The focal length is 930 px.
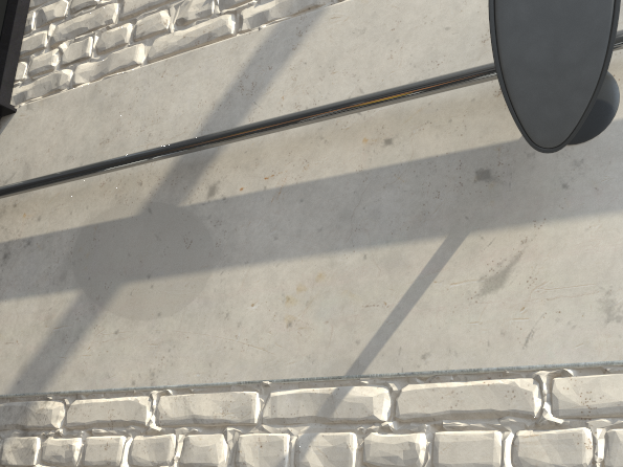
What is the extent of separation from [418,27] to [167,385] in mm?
860

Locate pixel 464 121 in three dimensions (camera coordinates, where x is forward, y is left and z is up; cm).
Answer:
(164, -27, 20)

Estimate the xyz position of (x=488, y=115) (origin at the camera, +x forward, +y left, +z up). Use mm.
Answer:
(1610, -309, 206)

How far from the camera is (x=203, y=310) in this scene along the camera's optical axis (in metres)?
1.86

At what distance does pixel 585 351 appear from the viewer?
54.7 inches

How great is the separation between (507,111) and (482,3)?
0.24 meters

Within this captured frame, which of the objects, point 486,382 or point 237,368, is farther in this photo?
point 237,368

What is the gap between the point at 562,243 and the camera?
4.79 feet

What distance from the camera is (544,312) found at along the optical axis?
144 centimetres

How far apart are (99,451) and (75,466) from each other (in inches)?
3.3

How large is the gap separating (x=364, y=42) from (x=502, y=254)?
0.56m

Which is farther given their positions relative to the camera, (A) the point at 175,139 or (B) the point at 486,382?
(A) the point at 175,139

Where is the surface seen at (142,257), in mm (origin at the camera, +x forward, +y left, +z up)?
(2015, 366, -51)

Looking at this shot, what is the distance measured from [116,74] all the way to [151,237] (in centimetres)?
49

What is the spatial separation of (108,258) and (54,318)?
7.7 inches

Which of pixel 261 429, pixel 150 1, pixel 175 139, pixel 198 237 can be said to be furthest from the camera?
pixel 150 1

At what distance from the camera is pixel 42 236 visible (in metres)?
2.25

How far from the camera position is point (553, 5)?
1262mm

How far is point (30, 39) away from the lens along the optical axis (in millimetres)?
2546

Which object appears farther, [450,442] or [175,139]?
[175,139]

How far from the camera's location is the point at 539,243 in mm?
1483

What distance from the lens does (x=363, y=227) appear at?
5.56ft

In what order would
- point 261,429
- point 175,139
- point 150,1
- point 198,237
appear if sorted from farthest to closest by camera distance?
point 150,1 > point 175,139 > point 198,237 > point 261,429
